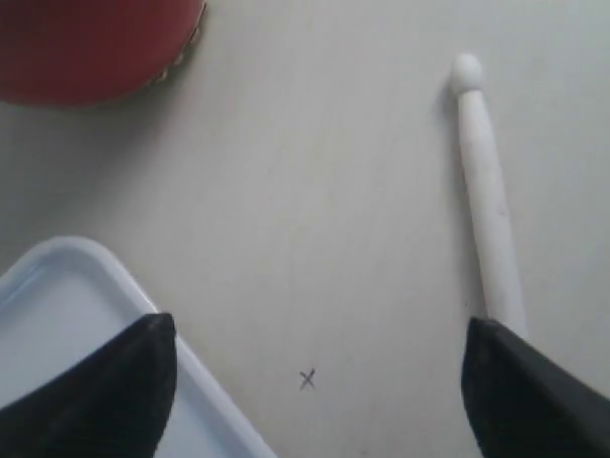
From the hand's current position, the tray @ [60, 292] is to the left.
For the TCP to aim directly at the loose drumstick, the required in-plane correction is 71 mm to the right and 0 mm up.
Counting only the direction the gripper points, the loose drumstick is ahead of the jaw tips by 99 mm.
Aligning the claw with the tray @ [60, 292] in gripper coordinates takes 126 mm to the left and 46 mm down.
